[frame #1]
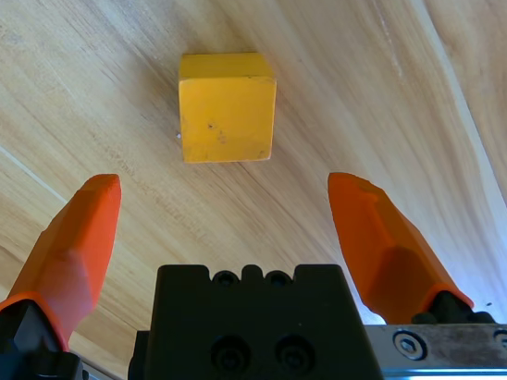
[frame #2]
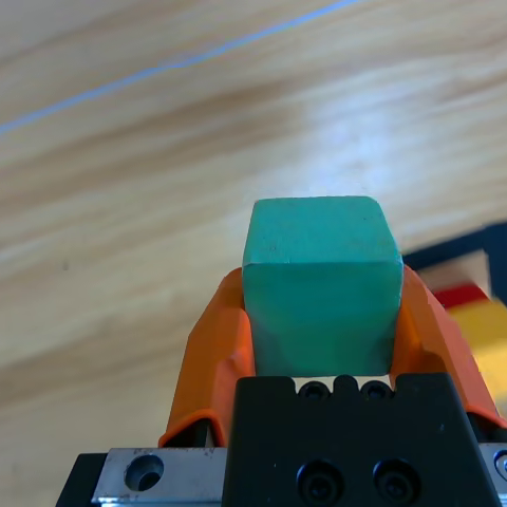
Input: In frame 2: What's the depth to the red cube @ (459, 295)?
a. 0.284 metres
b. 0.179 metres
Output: a
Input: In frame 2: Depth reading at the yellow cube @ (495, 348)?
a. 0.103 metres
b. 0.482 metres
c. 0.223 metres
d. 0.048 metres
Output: c
